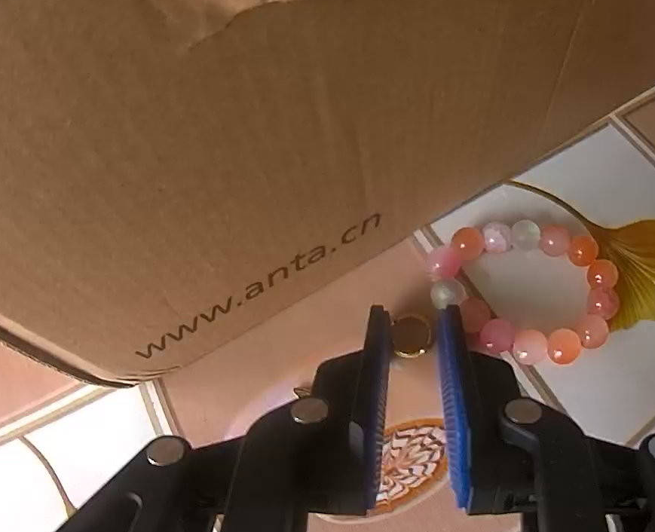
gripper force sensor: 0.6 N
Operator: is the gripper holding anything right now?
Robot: small round gold-rimmed thing between the tips, not clear if it's gripped
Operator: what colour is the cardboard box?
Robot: the cardboard box is brown.
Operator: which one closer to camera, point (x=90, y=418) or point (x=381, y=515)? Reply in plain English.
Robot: That would be point (x=381, y=515).
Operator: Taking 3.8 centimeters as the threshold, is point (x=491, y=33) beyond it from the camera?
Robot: Yes.
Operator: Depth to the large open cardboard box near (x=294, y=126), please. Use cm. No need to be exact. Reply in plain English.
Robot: Depth: 8 centimeters.
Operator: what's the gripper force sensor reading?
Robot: the gripper force sensor reads 0.6 N.
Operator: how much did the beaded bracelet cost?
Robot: can't tell from a photo
